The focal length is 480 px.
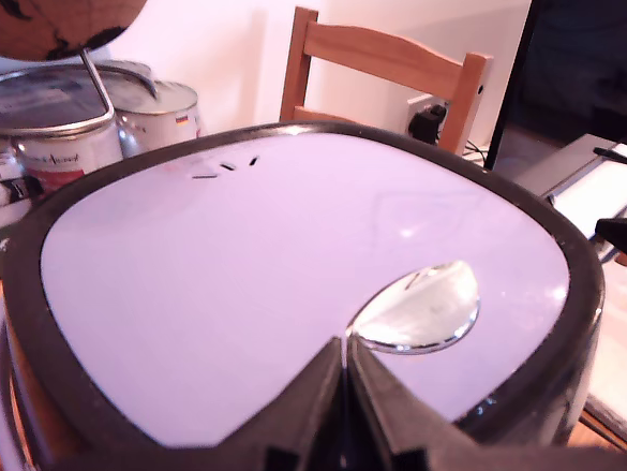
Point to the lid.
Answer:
(245, 293)

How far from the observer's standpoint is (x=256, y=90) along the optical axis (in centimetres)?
89.7

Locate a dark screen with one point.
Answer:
(588, 69)

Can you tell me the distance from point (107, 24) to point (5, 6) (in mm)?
86

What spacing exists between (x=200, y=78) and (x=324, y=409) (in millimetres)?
794

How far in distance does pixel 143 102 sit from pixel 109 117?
0.061m

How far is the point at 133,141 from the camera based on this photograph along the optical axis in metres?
0.547

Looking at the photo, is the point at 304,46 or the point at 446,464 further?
the point at 304,46

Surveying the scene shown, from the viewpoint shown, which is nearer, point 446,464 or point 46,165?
point 446,464

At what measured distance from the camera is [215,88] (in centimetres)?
83.9

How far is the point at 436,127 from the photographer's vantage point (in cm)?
131.3

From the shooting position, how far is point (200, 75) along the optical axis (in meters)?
0.806

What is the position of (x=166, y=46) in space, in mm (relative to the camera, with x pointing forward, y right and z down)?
(740, -220, -284)

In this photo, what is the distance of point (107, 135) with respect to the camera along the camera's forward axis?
51.3 cm

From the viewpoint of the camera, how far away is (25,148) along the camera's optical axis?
0.472m

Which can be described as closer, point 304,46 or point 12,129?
point 12,129

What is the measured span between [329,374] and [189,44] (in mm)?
760

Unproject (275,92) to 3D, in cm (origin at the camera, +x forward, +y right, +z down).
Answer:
(92.6, -7.1, -27.1)

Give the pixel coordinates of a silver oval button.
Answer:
(417, 305)

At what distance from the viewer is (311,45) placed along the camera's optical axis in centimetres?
80.7
